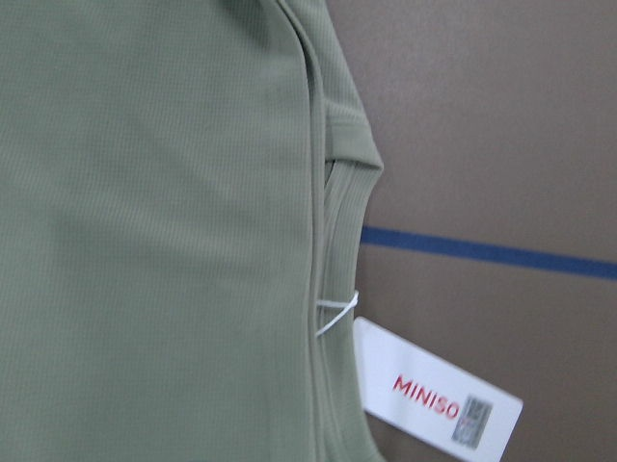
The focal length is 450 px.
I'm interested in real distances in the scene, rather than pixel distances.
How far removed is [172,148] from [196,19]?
75 millimetres

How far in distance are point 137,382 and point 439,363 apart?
0.503 feet

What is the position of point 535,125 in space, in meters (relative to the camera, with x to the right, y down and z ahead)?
(0.130, -0.060, 0.256)

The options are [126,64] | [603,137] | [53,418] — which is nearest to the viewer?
[53,418]

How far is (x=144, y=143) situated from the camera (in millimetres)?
230

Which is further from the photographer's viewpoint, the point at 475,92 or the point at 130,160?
the point at 475,92

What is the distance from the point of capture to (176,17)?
0.798 ft

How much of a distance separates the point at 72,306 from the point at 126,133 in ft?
0.300

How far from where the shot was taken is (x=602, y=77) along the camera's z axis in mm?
263

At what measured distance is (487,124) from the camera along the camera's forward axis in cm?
25.3

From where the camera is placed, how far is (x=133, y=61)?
0.237m

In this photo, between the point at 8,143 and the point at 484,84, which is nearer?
the point at 8,143

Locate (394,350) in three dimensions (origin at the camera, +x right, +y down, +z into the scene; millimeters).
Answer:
(44, 63, 232)

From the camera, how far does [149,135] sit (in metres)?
0.231

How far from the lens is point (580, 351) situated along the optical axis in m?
0.242

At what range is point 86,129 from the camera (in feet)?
0.754

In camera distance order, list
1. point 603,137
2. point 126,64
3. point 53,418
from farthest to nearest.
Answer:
1. point 603,137
2. point 126,64
3. point 53,418

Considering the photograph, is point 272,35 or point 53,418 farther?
point 272,35

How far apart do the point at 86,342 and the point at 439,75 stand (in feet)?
0.774

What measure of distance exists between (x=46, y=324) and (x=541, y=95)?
29.4 centimetres

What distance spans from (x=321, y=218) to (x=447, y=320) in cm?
8.6

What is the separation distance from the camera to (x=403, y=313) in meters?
0.234

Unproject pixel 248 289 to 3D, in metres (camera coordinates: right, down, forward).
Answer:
(-0.031, 0.030, 0.226)
